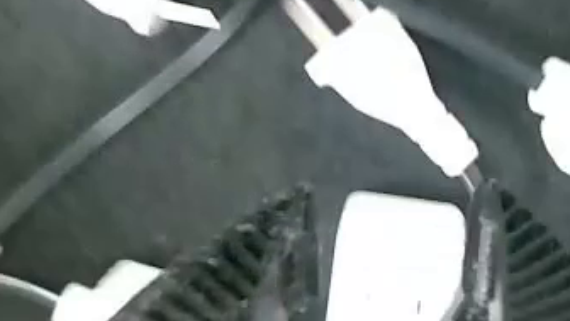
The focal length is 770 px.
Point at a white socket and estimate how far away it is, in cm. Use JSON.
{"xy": [387, 298], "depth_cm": 18.3}
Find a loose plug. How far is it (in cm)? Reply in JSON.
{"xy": [380, 70], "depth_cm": 16.4}
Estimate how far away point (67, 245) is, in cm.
20.4
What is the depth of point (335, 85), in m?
0.17
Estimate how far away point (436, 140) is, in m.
0.17
